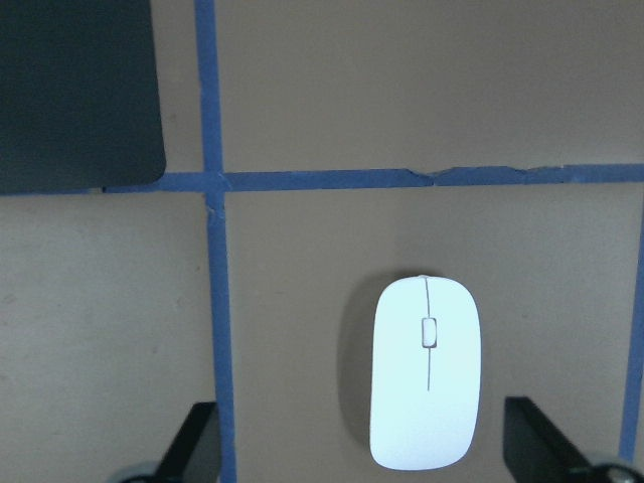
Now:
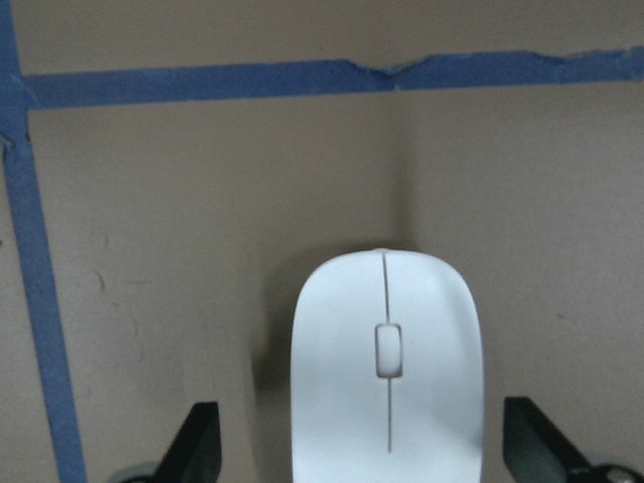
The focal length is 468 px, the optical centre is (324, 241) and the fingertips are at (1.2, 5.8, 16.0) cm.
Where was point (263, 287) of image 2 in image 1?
[351, 295]
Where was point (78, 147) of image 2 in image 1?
[252, 213]
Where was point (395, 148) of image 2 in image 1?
[432, 218]
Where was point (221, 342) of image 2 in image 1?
[324, 328]
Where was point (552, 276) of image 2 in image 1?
[520, 292]
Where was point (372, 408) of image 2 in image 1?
[418, 365]
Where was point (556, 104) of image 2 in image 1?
[523, 195]
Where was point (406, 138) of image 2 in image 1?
[438, 212]
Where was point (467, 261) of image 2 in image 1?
[471, 282]
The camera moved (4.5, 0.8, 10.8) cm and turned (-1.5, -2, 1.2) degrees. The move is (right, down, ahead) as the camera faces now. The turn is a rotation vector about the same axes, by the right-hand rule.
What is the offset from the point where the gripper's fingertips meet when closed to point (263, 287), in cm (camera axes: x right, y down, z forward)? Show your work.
In image 1: (351, 295)
Lens distortion: small
Corrected for the turn = (351, 295) rotated by (1.5, 2, -1.2) degrees = (368, 282)
Parallax in x = 368 - 263 = 105 px
Pixels from centre = 368 - 324 = 44 px
Depth = (focal length · move right - pixels from centre · move ahead) / parallax = (468 · 4.5 - 44 · 10.8) / 105 = (2106 - 475.2) / 105 = 1630.8 / 105 = 15.5 cm
Right of the camera = (x - centre x) · depth / focal length = (263 - 324) · 15.5 / 468 = -2.0 cm
Down from the camera = (y - centre y) · depth / focal length = (287 - 241) · 15.5 / 468 = 1.5 cm
Offset = (right, down, depth) - fingertips = (-2.0, 1.5, 15.5) - (1.2, 5.8, 16.0) = (-3.2, -4.3, -0.5) cm
If I closed now, would that point be between the fingertips? no
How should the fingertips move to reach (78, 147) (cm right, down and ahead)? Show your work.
In image 1: (252, 213)
Lens distortion: small
Corrected for the turn = (252, 213) rotated by (1.5, 2, -1.2) degrees = (268, 202)
Parallax in x = 268 - 78 = 190 px
Pixels from centre = 268 - 324 = -56 px
Depth = (focal length · move right - pixels from centre · move ahead) / parallax = (468 · 4.5 - (-56) · 10.8) / 190 = (2106 - (-604.8)) / 190 = 2710.8 / 190 = 14.3 cm
Right of the camera = (x - centre x) · depth / focal length = (78 - 324) · 14.3 / 468 = -7.5 cm
Down from the camera = (y - centre y) · depth / focal length = (147 - 241) · 14.3 / 468 = -2.9 cm
Offset = (right, down, depth) - fingertips = (-7.5, -2.9, 14.3) - (1.2, 5.8, 16.0) = (-8.7, -8.7, -1.7) cm
If I closed now, would that point be between the fingertips? no
